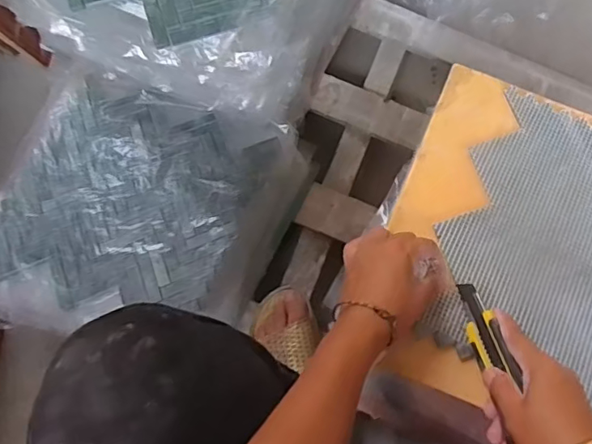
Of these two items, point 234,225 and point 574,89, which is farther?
point 574,89

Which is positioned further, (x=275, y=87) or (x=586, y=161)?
(x=275, y=87)

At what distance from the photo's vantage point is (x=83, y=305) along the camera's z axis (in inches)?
26.32

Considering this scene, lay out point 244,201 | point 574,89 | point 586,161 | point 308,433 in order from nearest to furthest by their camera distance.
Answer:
point 308,433 → point 586,161 → point 244,201 → point 574,89

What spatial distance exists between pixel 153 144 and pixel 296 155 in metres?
0.18

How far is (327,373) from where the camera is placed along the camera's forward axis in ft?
1.21

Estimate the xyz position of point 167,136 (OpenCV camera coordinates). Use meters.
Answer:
(-0.160, -0.115, 0.707)

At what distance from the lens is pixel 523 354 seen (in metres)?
0.39

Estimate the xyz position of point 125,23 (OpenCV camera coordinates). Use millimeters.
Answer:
(-158, -191, 511)

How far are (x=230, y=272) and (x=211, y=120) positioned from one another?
0.20m

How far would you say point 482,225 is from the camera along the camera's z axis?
490 mm

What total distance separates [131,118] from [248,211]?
0.19 meters

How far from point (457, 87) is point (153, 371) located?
392 mm

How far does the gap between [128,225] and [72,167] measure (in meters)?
0.10

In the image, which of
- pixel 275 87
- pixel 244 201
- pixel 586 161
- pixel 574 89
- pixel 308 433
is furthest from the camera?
pixel 574 89

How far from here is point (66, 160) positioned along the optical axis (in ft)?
2.28

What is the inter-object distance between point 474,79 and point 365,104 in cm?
28.1

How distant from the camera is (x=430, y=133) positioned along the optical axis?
53.1cm

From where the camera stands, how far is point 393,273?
425 mm

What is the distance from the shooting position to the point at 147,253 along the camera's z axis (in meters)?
0.68

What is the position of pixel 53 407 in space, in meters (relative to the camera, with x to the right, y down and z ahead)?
(-0.133, 0.102, 0.348)

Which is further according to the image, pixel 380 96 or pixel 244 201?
pixel 380 96

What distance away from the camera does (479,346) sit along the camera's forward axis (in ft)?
1.45
